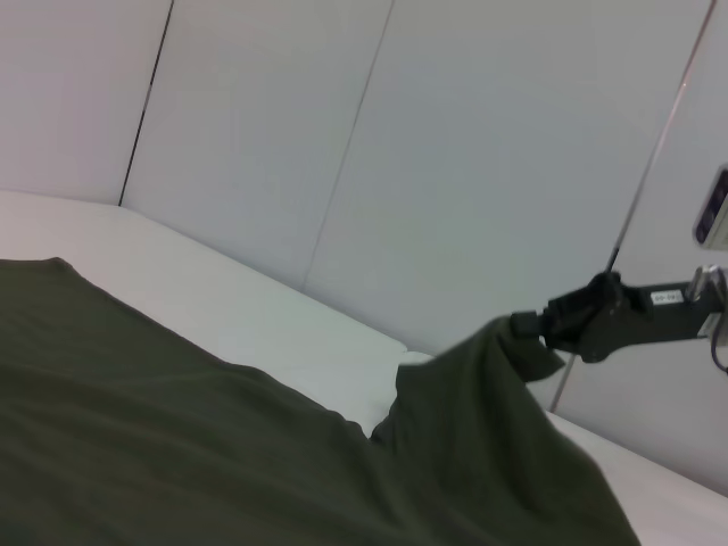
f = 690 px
<question>How far apart, point to point, are the spot at [357, 248] and the spot at [225, 364]? In centimeters, please. Format: JSON</question>
<answer>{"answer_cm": 38.3}</answer>
<question>What's the depth to the spot at [233, 452]? In centimeters, please. Format: JSON</question>
<answer>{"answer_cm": 43.8}</answer>
<question>Measure how much further back the spot at [265, 39] is relative to the spot at [225, 364]. In centimeters, please. Format: JSON</question>
<answer>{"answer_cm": 41.8}</answer>
